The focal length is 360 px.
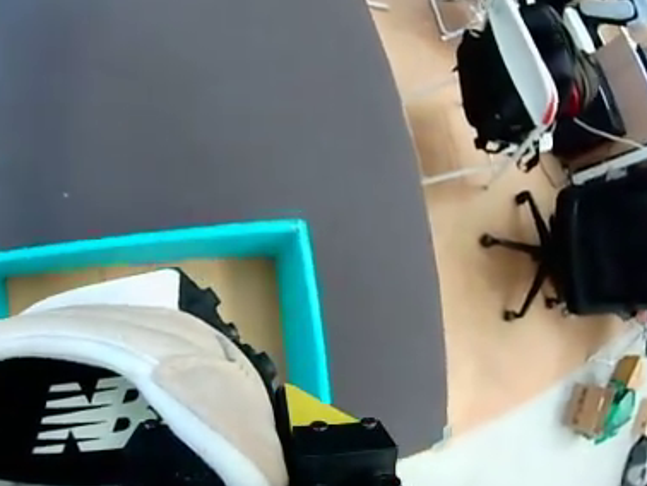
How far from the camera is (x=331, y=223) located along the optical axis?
475 millimetres

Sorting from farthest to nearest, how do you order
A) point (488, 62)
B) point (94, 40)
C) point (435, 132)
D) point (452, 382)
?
point (435, 132) > point (452, 382) > point (488, 62) > point (94, 40)

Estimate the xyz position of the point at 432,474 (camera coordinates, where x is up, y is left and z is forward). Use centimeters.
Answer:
(-100.1, -52.3, 131.1)

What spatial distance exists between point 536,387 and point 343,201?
68.47 inches

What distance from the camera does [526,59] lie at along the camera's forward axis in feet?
2.434

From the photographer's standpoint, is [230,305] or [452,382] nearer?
[230,305]

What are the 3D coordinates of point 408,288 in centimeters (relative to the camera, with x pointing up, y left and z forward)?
(-6.3, -12.0, 49.9)

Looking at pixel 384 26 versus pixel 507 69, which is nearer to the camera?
pixel 507 69

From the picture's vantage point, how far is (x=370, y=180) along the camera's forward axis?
1.649ft

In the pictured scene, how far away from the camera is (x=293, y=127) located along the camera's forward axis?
478 millimetres

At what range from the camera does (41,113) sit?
1.214ft

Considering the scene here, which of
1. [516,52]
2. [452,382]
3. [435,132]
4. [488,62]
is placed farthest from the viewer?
[435,132]

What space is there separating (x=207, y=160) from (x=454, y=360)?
133.4 cm

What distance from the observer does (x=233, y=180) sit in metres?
0.443

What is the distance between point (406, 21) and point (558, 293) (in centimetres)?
160.7

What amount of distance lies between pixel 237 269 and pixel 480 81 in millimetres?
982

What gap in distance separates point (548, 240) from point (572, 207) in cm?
38.1

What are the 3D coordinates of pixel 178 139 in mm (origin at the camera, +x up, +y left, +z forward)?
(136, 183, 428)

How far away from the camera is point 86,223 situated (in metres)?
0.378

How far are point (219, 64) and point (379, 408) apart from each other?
53.4cm

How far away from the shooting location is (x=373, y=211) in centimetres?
49.7

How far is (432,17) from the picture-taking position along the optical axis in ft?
5.485

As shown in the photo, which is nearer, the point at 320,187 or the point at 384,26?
the point at 320,187
